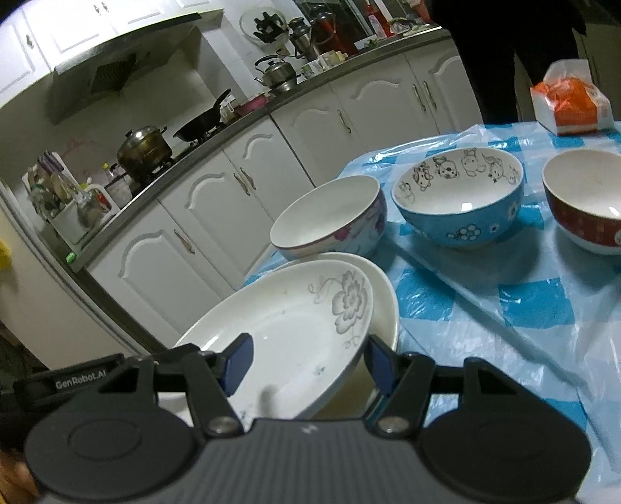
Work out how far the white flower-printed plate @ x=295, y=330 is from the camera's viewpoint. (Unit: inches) 7.2 in.
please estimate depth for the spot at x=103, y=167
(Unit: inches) 36.8 in.
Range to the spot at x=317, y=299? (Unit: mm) 183 mm.
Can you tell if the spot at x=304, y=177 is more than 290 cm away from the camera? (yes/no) No.
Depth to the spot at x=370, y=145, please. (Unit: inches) 46.7 in.
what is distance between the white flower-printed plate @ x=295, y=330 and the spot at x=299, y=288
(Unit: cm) 2.9 cm.
